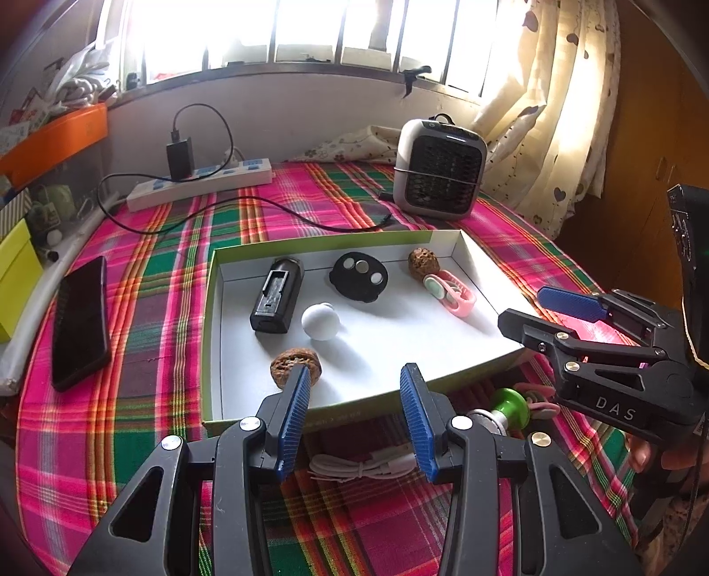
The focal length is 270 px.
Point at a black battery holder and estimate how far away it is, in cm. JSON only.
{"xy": [277, 295], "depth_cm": 18.8}
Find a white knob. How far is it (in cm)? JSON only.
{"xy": [320, 321], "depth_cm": 18.0}
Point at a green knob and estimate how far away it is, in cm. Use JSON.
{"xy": [510, 406], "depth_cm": 13.9}
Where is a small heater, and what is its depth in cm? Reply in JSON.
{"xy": [439, 171], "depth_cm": 30.8}
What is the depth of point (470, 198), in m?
0.326
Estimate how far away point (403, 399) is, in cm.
11.0
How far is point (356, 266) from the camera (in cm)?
21.4
